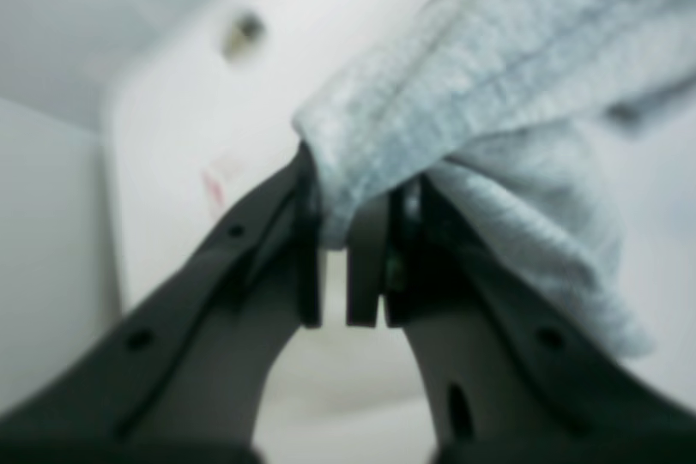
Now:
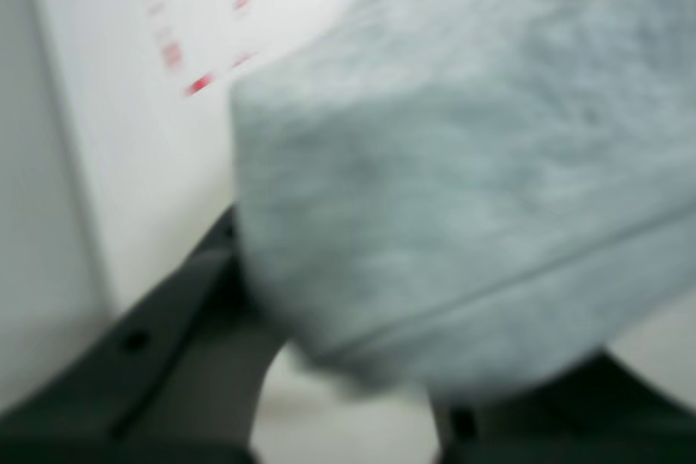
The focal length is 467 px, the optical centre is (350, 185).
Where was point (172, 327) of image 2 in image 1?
on the gripper
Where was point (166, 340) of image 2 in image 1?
on the gripper
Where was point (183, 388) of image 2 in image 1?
on the gripper
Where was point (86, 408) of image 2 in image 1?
on the gripper
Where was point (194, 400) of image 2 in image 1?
on the gripper
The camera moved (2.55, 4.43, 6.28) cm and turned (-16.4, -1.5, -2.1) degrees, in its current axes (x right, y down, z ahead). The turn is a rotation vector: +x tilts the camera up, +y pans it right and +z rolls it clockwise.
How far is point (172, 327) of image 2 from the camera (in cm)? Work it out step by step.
Same point in image 1: it moves with the camera, so can't triangulate
Depth by eye: about 6.5 cm
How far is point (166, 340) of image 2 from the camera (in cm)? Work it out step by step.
Same point in image 1: it moves with the camera, so can't triangulate
Depth by eye: about 6.2 cm
